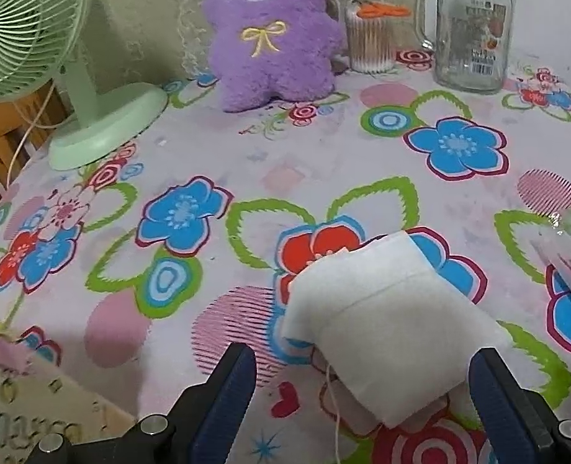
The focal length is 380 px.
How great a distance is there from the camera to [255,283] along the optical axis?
0.219 m

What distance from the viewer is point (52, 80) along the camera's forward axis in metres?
0.498

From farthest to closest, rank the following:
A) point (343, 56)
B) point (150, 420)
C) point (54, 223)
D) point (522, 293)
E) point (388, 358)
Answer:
point (343, 56), point (54, 223), point (522, 293), point (388, 358), point (150, 420)

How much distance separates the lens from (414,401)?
5.50 inches

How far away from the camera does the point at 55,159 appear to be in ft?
1.306

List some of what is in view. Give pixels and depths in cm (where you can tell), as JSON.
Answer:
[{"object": "glass mug-jar", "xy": [473, 22]}, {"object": "purple plush toy", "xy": [268, 15], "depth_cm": 32.2}, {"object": "toothpick jar", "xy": [370, 34], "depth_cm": 36.3}, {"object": "folded white cloth pouch", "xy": [387, 320], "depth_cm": 16.1}, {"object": "green desk fan", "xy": [21, 22]}]

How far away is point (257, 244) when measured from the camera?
24.1cm

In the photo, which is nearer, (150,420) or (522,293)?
(150,420)

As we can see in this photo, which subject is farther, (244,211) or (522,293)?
(244,211)

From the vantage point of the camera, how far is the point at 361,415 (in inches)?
6.05

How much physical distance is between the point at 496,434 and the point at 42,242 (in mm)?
363

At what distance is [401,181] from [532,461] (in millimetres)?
220

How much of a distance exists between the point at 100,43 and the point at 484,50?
49.9cm

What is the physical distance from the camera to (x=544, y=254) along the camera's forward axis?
0.187 metres

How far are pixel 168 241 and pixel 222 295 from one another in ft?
0.226

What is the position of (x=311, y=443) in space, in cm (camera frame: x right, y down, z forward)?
(0.8, 9.2, 15.0)

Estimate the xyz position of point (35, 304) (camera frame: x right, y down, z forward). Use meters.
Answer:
(-0.201, 0.052, 0.250)

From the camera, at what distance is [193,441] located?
73 mm
